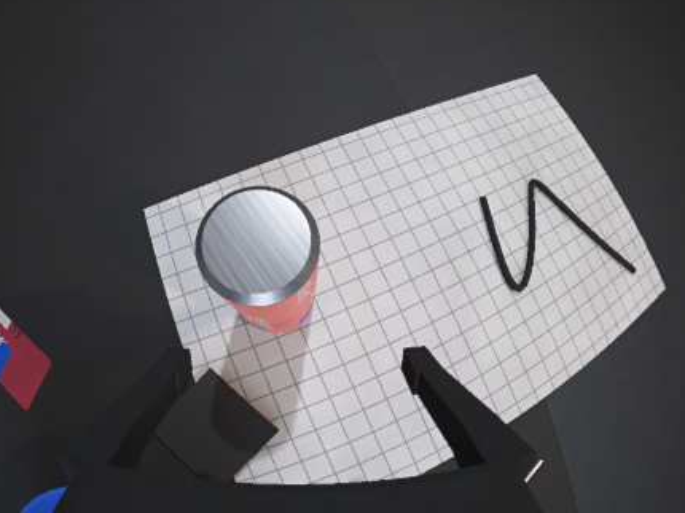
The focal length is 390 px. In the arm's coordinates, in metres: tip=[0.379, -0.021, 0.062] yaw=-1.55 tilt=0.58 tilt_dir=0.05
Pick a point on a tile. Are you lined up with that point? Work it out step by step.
Tile: pixel (214, 429)
Going straight down, the gripper lands at: (300, 364)
Gap right in the image ≈ -0.059 m
Gap up in the image ≈ -0.049 m
Image right, in the arm's axes = (cos(yaw), sin(yaw)) = (cos(-1.55), sin(-1.55)) = (0.021, -1.000)
Image up, in the arm's axes = (-sin(yaw), cos(yaw)) = (1.000, 0.021)
Move = gap right × image right + gap up × image up = -0.059 × (0.021, -1.000) + (-0.049) × (1.000, 0.021) = (-0.050, 0.058) m
New position = tip + move = (0.379, -0.021) + (-0.050, 0.058) = (0.329, 0.037) m
Distance to move = √((-0.050)² + 0.058²) = 0.077 m
Lined up (within 0.02 m)? 0.077 ≥ 0.02, so no
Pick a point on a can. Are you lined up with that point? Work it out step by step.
Can: pixel (262, 255)
Going straight down, the gripper lands at: (300, 364)
Gap right in the image ≈ -0.013 m
Gap up in the image ≈ 0.042 m
Image right, in the arm's axes = (cos(yaw), sin(yaw)) = (cos(-1.55), sin(-1.55)) = (0.021, -1.000)
Image up, in the arm's axes = (-sin(yaw), cos(yaw)) = (1.000, 0.021)
Move = gap right × image right + gap up × image up = -0.013 × (0.021, -1.000) + 0.042 × (1.000, 0.021) = (0.042, 0.014) m
New position = tip + move = (0.379, -0.021) + (0.042, 0.014) = (0.421, -0.007) m
Distance to move = √(0.042² + 0.014²) = 0.044 m
Lined up (within 0.02 m)? 0.044 ≥ 0.02, so no
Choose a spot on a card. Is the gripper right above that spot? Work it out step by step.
Card: pixel (11, 357)
Going straight down, the gripper lands at: (300, 364)
Gap right in the image ≈ -0.248 m
Gap up in the image ≈ -0.017 m
Image right, in the arm's axes = (cos(yaw), sin(yaw)) = (cos(-1.55), sin(-1.55)) = (0.021, -1.000)
Image up, in the arm's axes = (-sin(yaw), cos(yaw)) = (1.000, 0.021)
Move = gap right × image right + gap up × image up = -0.248 × (0.021, -1.000) + (-0.017) × (1.000, 0.021) = (-0.022, 0.248) m
New position = tip + move = (0.379, -0.021) + (-0.022, 0.248) = (0.357, 0.227) m
Distance to move = √((-0.022)² + 0.248²) = 0.249 m
Lined up (within 0.02 m)? 0.249 ≥ 0.02, so no
